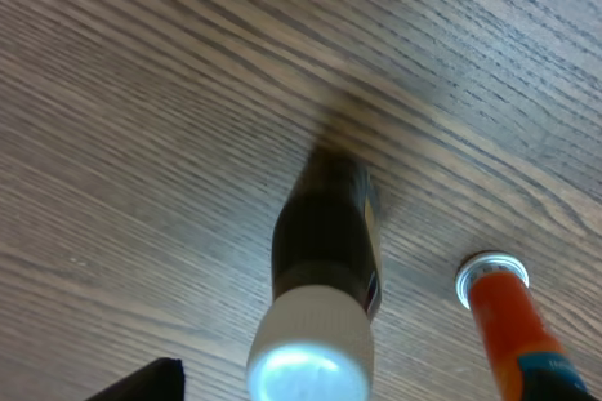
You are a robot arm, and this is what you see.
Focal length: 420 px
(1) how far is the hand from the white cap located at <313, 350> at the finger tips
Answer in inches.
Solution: 0.6 in
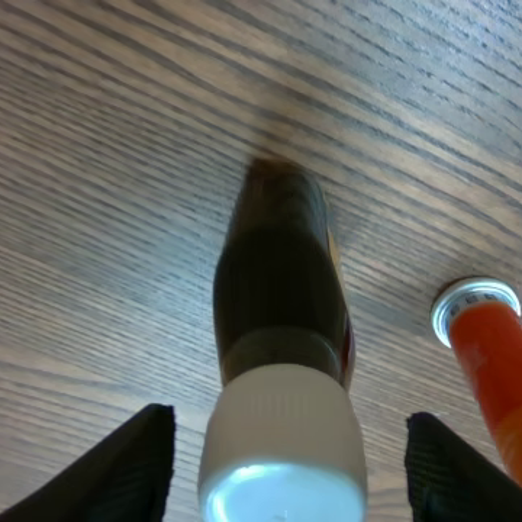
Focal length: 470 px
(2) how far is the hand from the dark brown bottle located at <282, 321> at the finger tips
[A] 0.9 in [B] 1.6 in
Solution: [A] 0.9 in
